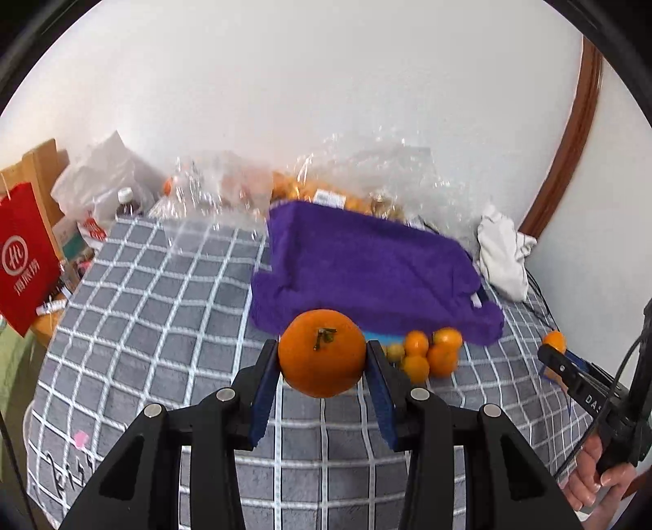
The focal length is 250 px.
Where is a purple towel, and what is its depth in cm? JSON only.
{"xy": [397, 278], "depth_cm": 36.6}
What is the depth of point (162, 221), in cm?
30.0
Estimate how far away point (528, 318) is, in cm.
39.1
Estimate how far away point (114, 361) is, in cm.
17.4
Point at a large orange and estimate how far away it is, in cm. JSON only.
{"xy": [322, 348], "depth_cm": 9.9}
